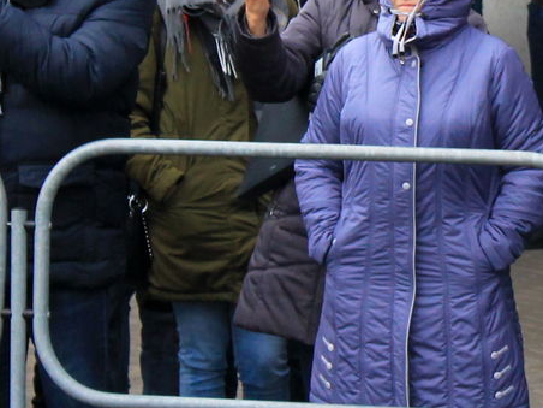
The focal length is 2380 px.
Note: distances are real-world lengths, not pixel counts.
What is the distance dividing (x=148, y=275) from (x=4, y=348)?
2.30 ft

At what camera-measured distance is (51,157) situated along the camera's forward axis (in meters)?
5.88

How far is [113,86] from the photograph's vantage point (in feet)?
19.1

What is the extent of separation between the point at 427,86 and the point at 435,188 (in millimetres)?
271

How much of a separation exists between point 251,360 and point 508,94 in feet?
4.35

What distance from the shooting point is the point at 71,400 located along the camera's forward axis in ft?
19.5

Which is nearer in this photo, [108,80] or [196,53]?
[108,80]

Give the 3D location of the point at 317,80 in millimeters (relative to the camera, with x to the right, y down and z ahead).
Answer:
(128, -343, 6589)

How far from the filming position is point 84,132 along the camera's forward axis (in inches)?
233

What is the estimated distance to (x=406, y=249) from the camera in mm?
5756

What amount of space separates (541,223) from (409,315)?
1.28 feet

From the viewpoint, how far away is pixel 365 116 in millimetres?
5848

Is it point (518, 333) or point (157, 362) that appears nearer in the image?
point (518, 333)

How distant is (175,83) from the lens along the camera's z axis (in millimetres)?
6808

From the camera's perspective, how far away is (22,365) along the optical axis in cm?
587

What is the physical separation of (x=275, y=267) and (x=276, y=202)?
212mm

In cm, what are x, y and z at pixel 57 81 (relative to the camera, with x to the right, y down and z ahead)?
(-51, -29, 571)

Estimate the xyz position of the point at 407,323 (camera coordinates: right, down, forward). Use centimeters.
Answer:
(33, 29, 573)

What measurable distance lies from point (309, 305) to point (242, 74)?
678 mm

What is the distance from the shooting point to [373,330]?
577 cm
